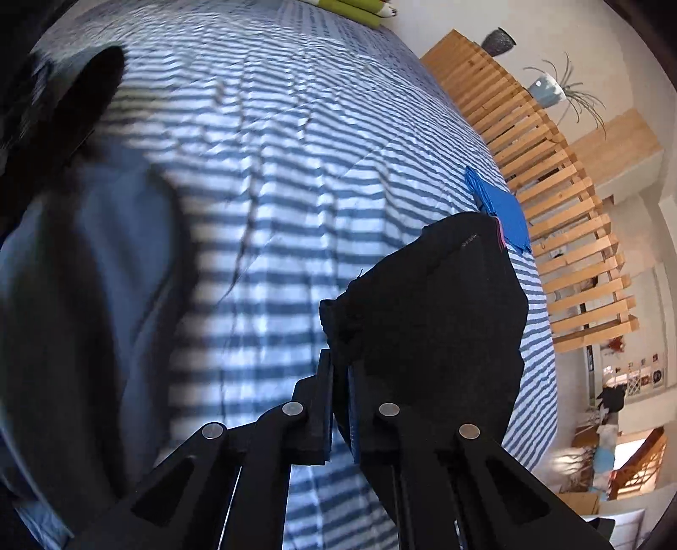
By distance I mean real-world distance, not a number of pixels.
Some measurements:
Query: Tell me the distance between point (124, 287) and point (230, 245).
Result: Around 9.2 cm.
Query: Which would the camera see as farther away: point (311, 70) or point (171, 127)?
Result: Point (311, 70).
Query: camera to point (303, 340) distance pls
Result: Around 19.9 cm.
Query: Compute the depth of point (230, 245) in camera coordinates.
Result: Around 19.1 cm.
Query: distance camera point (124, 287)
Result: Around 11.6 cm.
